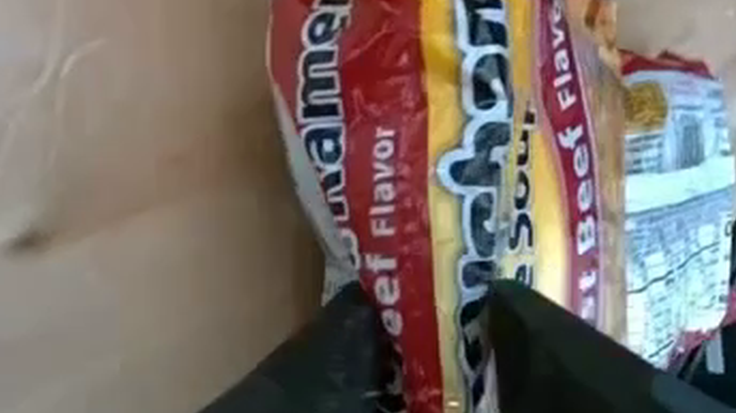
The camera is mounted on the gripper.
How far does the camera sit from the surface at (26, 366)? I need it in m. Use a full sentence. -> Measured from the camera, the surface at (26, 366) is 0.09 m away.
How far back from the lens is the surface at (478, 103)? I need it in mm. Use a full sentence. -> The z-distance from the camera to the surface at (478, 103) is 98 mm.
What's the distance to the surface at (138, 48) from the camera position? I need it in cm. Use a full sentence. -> Measured from the camera, the surface at (138, 48) is 10 cm away.
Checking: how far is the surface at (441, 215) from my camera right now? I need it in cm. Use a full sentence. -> The depth of the surface at (441, 215) is 9 cm.
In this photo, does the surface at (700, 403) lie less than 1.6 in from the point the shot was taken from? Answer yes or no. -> No.
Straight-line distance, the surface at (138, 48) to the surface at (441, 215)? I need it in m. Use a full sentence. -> The estimated distance from the surface at (441, 215) to the surface at (138, 48) is 0.05 m.
